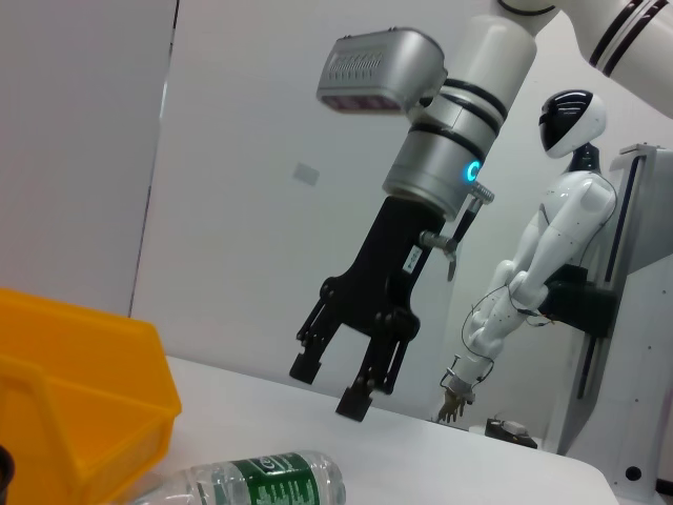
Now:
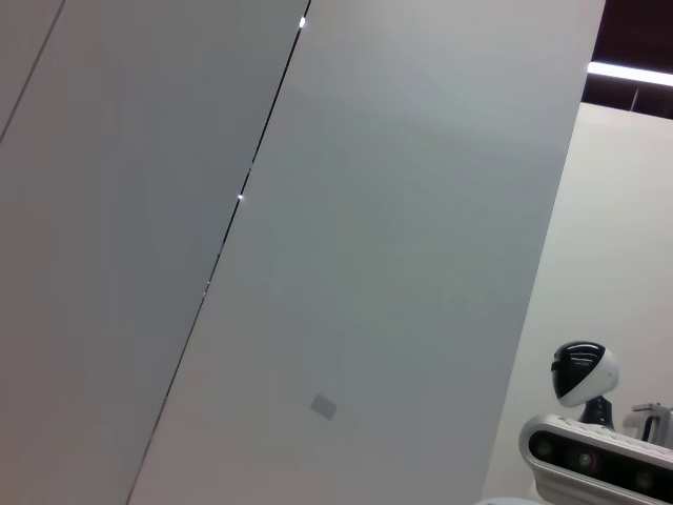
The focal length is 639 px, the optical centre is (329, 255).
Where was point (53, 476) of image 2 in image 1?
[51, 264]
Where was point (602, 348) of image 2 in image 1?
[589, 95]
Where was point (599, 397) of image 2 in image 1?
[587, 144]
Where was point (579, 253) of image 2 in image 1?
out of view
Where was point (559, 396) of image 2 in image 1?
[547, 148]
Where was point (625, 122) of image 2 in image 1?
out of view
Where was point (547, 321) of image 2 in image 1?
[535, 75]
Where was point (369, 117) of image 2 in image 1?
out of view
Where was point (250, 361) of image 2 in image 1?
[226, 139]
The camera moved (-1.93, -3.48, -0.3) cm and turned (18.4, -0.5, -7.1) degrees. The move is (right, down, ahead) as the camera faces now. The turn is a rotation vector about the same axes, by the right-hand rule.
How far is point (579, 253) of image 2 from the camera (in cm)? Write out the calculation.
Match in image 1: out of view, so can't triangulate
Estimated depth ≈ 253.6 cm
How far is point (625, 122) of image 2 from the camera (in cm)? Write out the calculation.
Match in image 1: out of view, so can't triangulate
Estimated depth ≈ 267.6 cm
